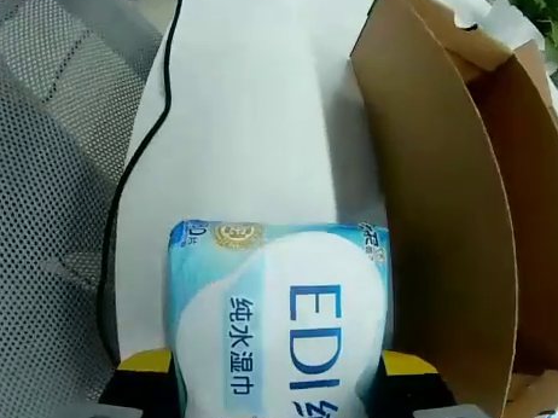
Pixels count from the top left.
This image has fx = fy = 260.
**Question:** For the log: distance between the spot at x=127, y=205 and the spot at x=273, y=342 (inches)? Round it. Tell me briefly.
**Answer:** About 5 inches.

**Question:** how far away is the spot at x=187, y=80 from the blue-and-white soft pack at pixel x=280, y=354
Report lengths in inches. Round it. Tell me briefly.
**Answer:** Just about 7 inches.

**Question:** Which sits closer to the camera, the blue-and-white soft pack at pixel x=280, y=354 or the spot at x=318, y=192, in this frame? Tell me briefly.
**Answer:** The blue-and-white soft pack at pixel x=280, y=354 is nearer the lens.

